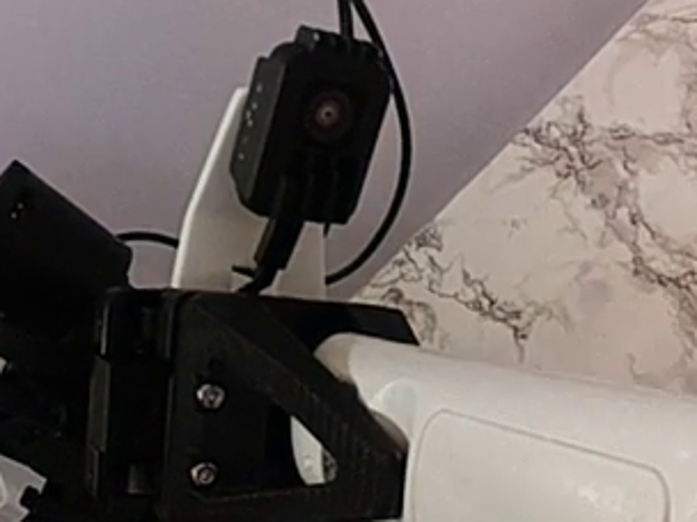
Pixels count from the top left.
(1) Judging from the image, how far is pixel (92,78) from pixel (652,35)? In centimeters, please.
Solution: 45 centimeters
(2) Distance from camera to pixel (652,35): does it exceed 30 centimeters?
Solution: yep
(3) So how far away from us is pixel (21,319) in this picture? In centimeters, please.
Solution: 27 centimeters
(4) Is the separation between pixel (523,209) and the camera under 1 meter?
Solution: yep
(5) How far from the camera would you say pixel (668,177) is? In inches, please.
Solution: 19 inches
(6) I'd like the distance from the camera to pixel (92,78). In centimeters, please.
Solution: 59 centimeters
